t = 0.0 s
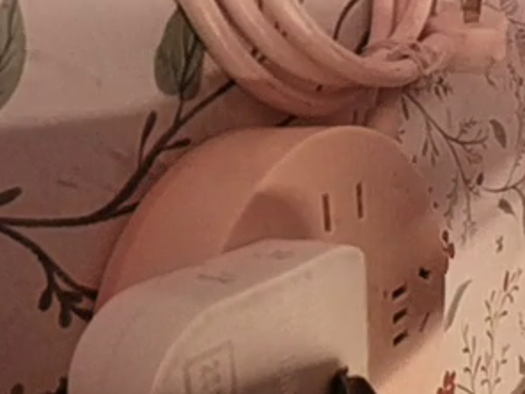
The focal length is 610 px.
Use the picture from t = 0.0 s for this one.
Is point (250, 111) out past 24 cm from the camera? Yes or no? No.
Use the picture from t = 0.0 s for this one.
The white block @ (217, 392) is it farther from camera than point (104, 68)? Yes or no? No.
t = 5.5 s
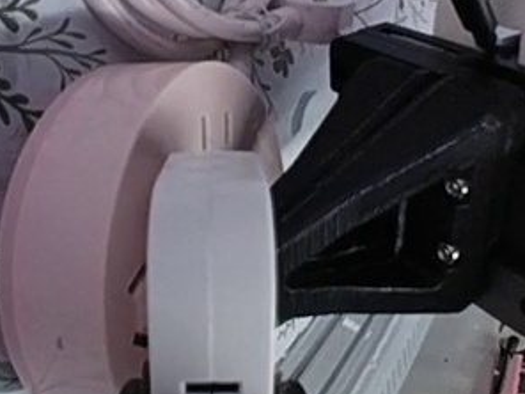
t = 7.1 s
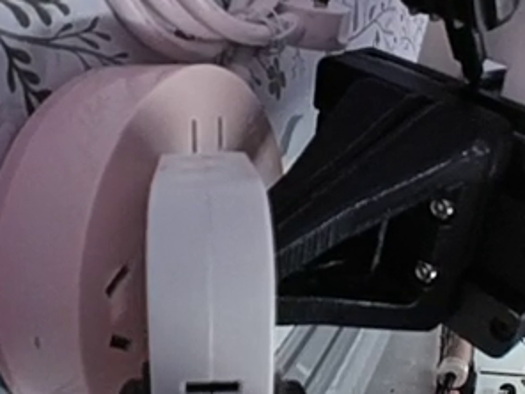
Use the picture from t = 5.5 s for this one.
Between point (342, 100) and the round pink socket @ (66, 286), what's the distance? 9.1 cm.
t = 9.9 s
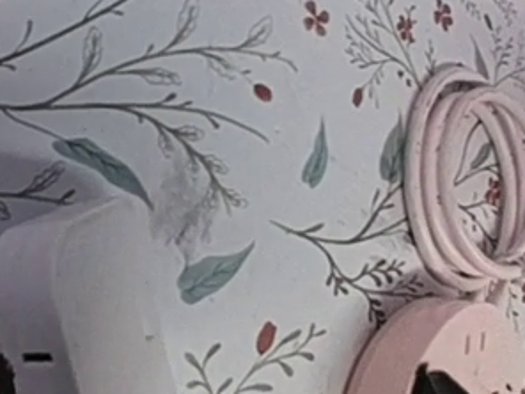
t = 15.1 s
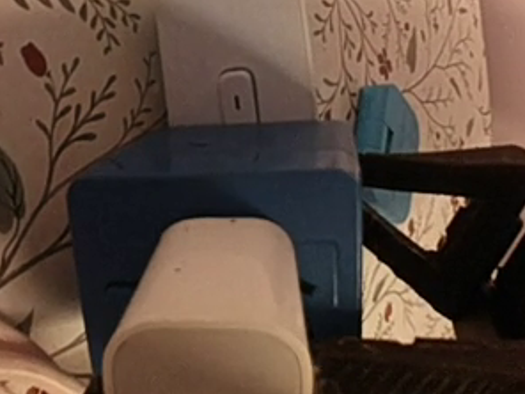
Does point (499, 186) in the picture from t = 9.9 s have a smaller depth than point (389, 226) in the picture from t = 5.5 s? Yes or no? No.
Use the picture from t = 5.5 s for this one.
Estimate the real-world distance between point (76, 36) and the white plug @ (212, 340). 10.6 cm.
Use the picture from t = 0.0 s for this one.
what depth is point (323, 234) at 12.3 cm.
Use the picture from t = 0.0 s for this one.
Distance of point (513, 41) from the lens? 30.5 cm.
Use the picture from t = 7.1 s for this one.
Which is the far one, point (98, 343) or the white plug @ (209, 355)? Point (98, 343).
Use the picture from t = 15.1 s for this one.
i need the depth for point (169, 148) 13.5 cm.
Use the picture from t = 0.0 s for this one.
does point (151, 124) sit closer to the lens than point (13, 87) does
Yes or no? No.
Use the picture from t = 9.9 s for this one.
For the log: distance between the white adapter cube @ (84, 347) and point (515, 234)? 24.8 cm.
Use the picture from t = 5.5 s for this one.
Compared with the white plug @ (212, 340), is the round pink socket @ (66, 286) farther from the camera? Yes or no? Yes.
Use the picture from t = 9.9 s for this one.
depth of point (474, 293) 29.0 cm.
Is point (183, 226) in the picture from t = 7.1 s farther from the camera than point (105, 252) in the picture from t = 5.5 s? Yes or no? No.
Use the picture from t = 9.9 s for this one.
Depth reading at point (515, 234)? 30.1 cm.
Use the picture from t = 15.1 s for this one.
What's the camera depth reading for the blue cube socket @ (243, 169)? 11.5 cm.
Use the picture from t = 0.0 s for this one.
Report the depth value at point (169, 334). 7.2 cm.
